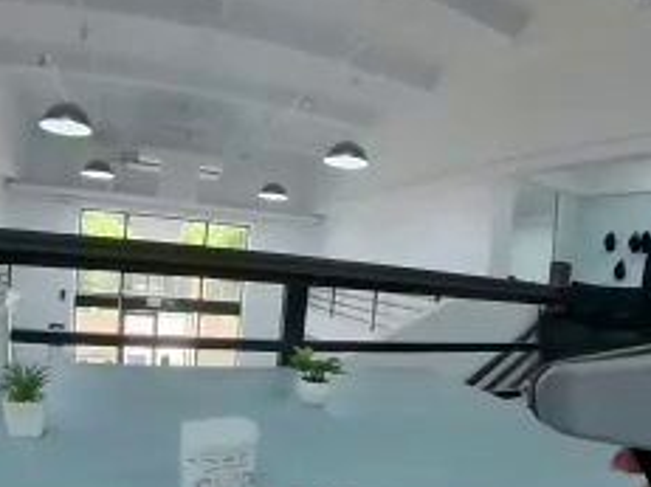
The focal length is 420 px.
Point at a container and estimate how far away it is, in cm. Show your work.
Location: (218, 460)
Opposite edges: (181, 465), (255, 465)
Span in the image = 255 − 181 = 74 px
Real span ≈ 6.8 cm
Distance from the camera = focal length × real span ÷ span in the image = 420 × 6.8 ÷ 74 = 38.6 cm
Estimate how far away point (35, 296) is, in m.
5.80
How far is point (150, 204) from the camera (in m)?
5.89
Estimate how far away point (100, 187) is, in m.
5.84
